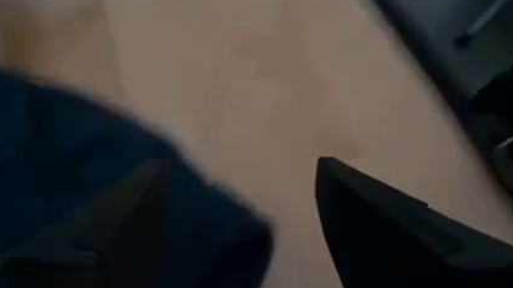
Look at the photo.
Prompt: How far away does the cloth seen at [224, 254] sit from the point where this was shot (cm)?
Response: 14.2 cm

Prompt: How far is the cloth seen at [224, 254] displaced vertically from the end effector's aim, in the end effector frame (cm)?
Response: 4.2 cm down

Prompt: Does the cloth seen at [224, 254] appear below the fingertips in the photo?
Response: yes

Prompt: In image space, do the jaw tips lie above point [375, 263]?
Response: yes

